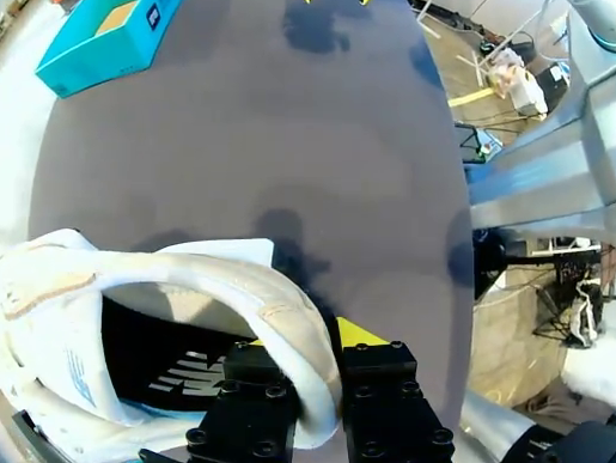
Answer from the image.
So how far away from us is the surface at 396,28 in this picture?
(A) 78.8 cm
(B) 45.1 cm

B

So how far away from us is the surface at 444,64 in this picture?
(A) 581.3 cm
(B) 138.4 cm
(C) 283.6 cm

B

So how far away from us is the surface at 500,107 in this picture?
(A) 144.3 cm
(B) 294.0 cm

A

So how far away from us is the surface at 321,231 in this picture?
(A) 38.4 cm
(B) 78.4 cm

A

